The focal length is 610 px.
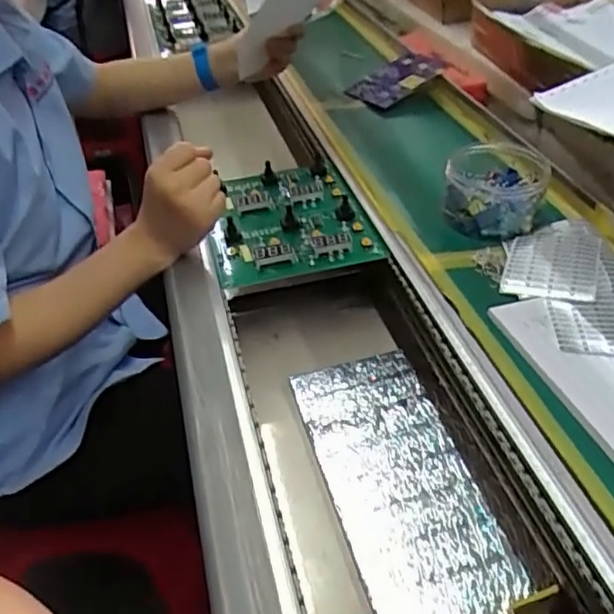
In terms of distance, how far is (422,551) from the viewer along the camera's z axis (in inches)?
18.44

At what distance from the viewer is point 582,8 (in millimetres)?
830

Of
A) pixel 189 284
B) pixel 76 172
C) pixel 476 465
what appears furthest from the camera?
pixel 76 172

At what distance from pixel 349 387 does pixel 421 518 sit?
150 mm

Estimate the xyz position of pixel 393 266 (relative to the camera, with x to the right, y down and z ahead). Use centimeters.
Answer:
(8.4, -3.9, 58.6)

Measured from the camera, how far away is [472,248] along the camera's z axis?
0.58 meters

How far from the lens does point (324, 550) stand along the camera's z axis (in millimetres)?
483

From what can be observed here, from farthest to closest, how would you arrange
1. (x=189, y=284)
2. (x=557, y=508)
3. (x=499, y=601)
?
(x=189, y=284)
(x=499, y=601)
(x=557, y=508)

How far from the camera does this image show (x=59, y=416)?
0.65 m

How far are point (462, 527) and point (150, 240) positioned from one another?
36.5 centimetres

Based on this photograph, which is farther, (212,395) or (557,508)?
(212,395)

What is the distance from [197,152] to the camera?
0.58 metres

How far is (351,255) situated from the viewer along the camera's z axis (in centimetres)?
60.5

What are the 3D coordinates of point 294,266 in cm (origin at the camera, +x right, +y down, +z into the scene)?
(-1.3, -4.0, 59.7)

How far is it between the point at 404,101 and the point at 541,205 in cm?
34.2

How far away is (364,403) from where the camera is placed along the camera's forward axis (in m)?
0.58

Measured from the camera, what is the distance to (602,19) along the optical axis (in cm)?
82.2

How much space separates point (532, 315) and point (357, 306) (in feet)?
0.78

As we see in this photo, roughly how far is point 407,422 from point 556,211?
25.1 cm

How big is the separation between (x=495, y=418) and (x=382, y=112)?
1.800 ft

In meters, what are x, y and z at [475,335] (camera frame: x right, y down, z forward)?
(0.136, 0.023, 0.486)

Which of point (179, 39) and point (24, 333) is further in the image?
point (179, 39)

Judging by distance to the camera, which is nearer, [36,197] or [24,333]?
[24,333]
